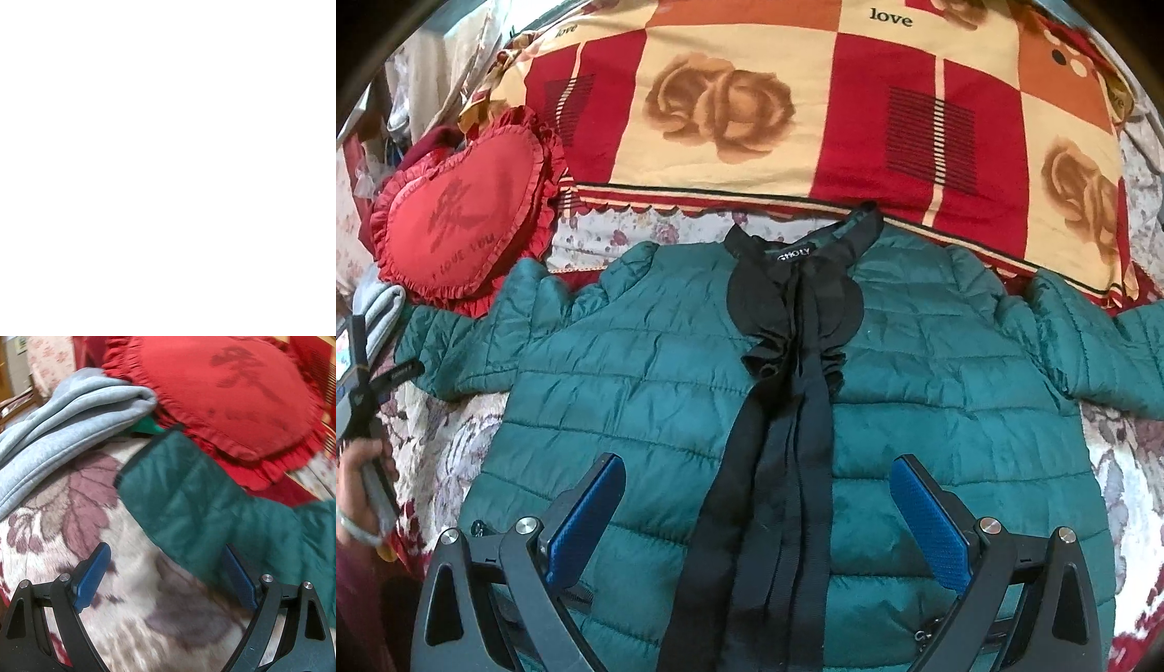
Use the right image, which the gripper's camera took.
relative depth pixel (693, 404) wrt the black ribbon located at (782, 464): 3 cm.
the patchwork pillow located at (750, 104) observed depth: 29 cm.
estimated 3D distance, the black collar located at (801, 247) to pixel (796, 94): 20 cm.
